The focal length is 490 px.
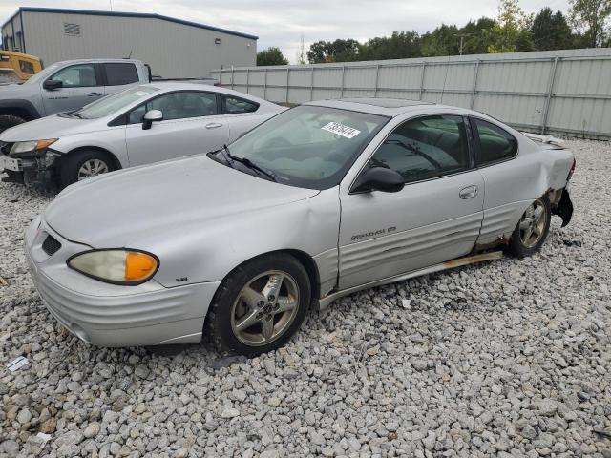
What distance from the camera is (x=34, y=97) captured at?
876 cm

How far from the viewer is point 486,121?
409 centimetres

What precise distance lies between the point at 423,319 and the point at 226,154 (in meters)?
1.92

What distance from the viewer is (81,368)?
2811 mm

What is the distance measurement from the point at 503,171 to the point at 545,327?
1.30 metres

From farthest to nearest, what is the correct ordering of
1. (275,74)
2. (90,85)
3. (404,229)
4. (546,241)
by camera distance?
(275,74) → (90,85) → (546,241) → (404,229)

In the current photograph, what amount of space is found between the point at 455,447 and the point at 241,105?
5640 millimetres

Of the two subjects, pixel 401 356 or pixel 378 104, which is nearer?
pixel 401 356

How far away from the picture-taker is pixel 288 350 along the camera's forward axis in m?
3.06

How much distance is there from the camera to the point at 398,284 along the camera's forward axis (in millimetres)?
3951

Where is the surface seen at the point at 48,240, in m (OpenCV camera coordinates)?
(-1.48, 0.07, 2.84)

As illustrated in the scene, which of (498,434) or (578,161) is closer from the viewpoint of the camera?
(498,434)

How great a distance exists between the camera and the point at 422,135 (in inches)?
143

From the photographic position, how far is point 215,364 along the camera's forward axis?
286 centimetres

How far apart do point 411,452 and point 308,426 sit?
0.51m

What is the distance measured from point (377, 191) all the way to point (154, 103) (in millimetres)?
4202

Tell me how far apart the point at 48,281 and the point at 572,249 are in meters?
4.63

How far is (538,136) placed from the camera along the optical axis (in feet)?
16.7

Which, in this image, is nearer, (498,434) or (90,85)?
(498,434)

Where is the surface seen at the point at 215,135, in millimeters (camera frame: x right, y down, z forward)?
(-1200, -1238, 6555)

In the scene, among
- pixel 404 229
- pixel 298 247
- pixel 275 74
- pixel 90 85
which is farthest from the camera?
pixel 275 74

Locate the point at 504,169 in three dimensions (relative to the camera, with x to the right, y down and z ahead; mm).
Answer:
(1633, -490, 4043)

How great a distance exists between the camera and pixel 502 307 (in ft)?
12.2
